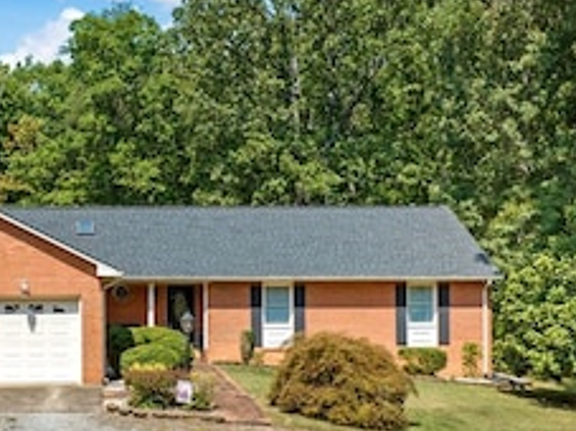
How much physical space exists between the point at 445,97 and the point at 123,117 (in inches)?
610

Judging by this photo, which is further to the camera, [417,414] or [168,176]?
[168,176]

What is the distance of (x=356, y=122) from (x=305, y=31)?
470 centimetres

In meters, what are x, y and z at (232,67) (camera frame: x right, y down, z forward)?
(-2.63, -6.61, 40.80)

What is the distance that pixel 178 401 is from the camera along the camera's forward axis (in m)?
18.2

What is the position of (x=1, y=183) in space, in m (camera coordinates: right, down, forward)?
(-14.64, -1.69, 44.27)

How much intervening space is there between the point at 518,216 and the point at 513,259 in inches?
111

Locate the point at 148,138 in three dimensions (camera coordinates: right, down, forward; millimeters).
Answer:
(-6654, -3661, 42179)

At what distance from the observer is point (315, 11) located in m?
40.5

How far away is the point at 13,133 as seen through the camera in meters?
47.1

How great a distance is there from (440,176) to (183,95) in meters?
11.7

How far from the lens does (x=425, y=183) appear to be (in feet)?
133

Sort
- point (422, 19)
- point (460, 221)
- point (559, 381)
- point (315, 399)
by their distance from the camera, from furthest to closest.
1. point (422, 19)
2. point (460, 221)
3. point (559, 381)
4. point (315, 399)

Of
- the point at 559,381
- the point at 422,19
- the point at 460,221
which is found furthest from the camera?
the point at 422,19

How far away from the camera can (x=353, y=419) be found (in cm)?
1843

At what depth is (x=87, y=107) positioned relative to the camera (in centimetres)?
4318

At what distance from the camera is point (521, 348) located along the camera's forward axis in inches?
931

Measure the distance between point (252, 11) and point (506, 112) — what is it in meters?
14.0

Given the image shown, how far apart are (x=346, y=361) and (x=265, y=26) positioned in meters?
24.5

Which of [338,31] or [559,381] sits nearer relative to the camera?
[559,381]

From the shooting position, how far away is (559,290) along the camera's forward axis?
2326 cm

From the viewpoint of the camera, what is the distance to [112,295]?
26777 mm

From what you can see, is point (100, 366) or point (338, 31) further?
point (338, 31)
